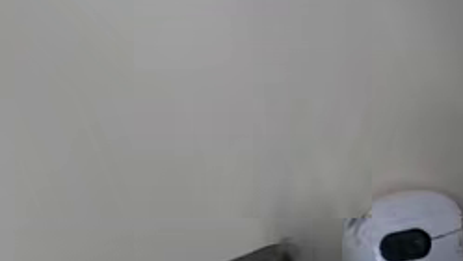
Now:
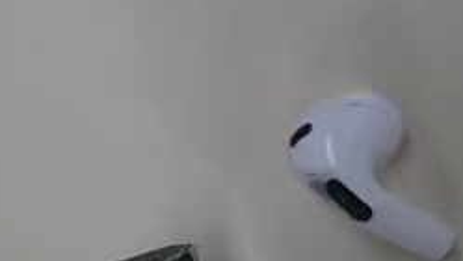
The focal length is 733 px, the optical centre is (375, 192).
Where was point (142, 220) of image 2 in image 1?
out of view
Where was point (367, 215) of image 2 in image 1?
moved
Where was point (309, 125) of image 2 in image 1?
moved
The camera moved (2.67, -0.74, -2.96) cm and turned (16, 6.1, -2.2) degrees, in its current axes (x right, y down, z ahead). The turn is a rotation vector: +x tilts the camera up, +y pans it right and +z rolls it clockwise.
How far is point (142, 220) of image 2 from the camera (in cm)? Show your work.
In image 1: out of view, so can't triangulate
Estimated depth ≈ 12.1 cm
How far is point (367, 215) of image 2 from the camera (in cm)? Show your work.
In image 1: it moved, so can't triangulate
Estimated depth ≈ 11.6 cm
